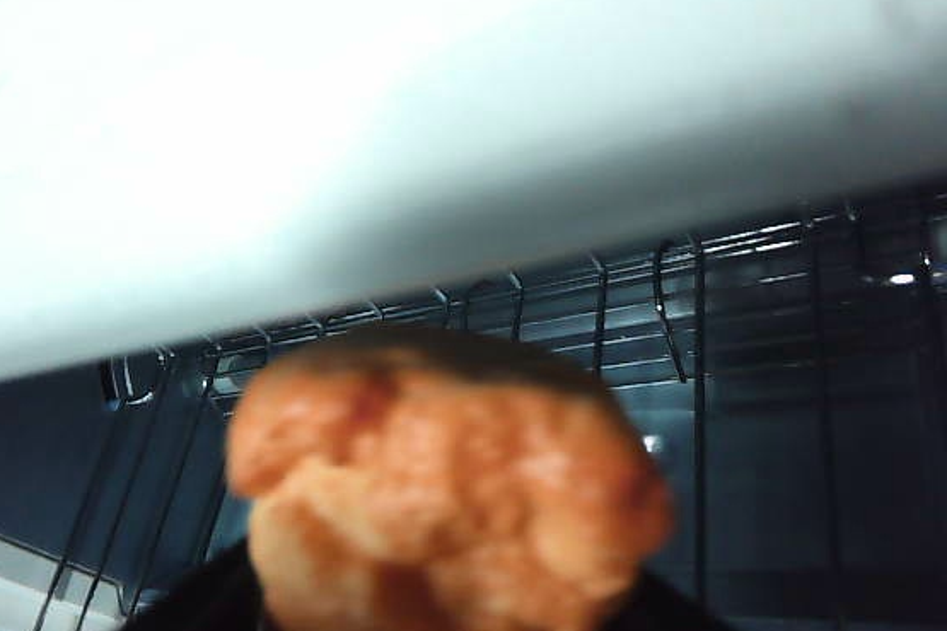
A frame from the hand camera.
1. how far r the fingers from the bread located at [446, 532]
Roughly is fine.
4 centimetres, roughly.
